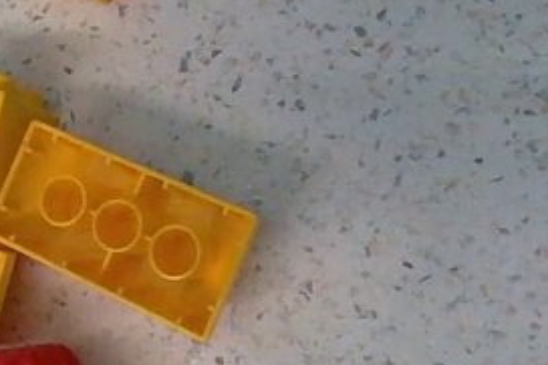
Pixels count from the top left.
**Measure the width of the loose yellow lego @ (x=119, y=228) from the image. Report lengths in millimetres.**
Just about 31 mm.

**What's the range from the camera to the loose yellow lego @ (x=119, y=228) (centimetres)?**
Around 19.2 cm.

